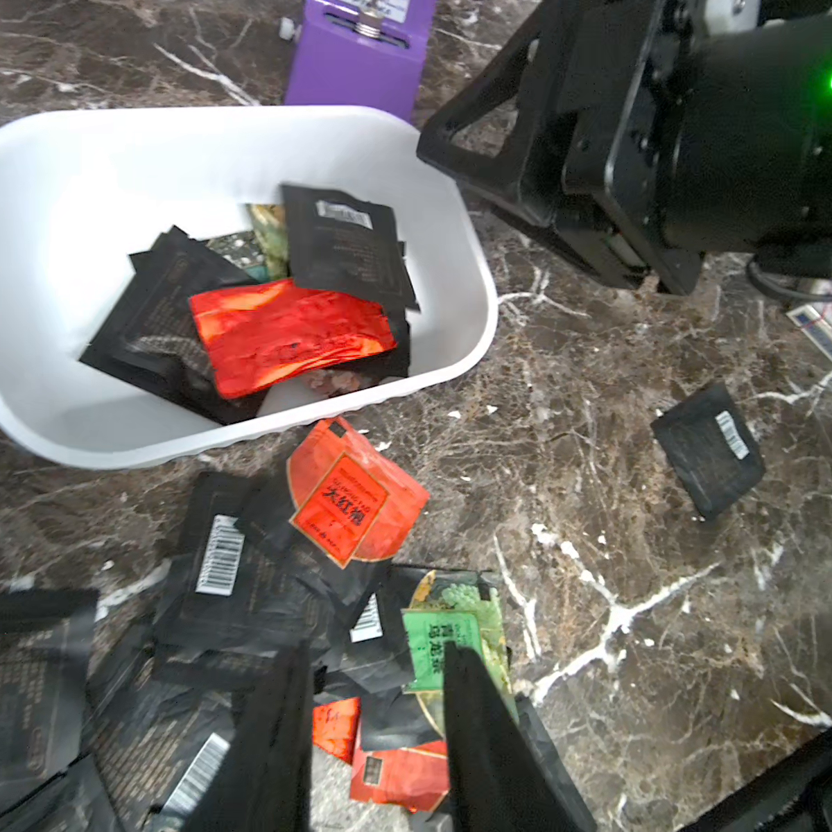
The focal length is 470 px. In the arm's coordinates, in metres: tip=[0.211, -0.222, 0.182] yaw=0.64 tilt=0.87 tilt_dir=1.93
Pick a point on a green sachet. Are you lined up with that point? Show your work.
Green sachet: at (439, 636)
Going straight down, the gripper lands at: (294, 621)
Error right in the picture: about 0.079 m
Error up in the picture: about -0.009 m
Picture right, in the arm's axes = (cos(yaw), sin(yaw)) = (cos(0.64), sin(0.64)) = (0.802, 0.597)
Picture up, in the arm's axes = (-sin(yaw), cos(yaw)) = (-0.597, 0.802)
Move = error right * picture right + error up * picture up = 0.079 * (0.802, 0.597) + (-0.009) * (-0.597, 0.802) = (0.069, 0.040) m
New position = tip + move = (0.211, -0.222) + (0.069, 0.040) = (0.280, -0.182) m
Distance to move = sqrt(0.069^2 + 0.040^2) = 0.080 m
Lined up (within 0.02 m)? 0.080 >= 0.02, so no
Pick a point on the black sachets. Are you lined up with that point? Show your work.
Black sachets: at (218, 554)
Going straight down, the gripper lands at: (294, 621)
Error right in the picture: about -0.039 m
Error up in the picture: about 0.029 m
Picture right, in the arm's axes = (cos(yaw), sin(yaw)) = (cos(0.64), sin(0.64)) = (0.802, 0.597)
Picture up, in the arm's axes = (-sin(yaw), cos(yaw)) = (-0.597, 0.802)
Move = error right * picture right + error up * picture up = -0.039 * (0.802, 0.597) + 0.029 * (-0.597, 0.802) = (-0.049, 0.000) m
New position = tip + move = (0.211, -0.222) + (-0.049, 0.000) = (0.162, -0.222) m
Distance to move = sqrt((-0.049)^2 + 0.000^2) = 0.049 m
Lined up (within 0.02 m)? 0.049 >= 0.02, so no
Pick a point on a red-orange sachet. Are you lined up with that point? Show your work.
Red-orange sachet: at (344, 505)
Going straight down, the gripper lands at: (294, 621)
Error right in the picture: about 0.025 m
Error up in the picture: about 0.055 m
Picture right, in the arm's axes = (cos(yaw), sin(yaw)) = (cos(0.64), sin(0.64)) = (0.802, 0.597)
Picture up, in the arm's axes = (-sin(yaw), cos(yaw)) = (-0.597, 0.802)
Move = error right * picture right + error up * picture up = 0.025 * (0.802, 0.597) + 0.055 * (-0.597, 0.802) = (-0.013, 0.059) m
New position = tip + move = (0.211, -0.222) + (-0.013, 0.059) = (0.198, -0.163) m
Distance to move = sqrt((-0.013)^2 + 0.059^2) = 0.060 m
Lined up (within 0.02 m)? 0.060 >= 0.02, so no
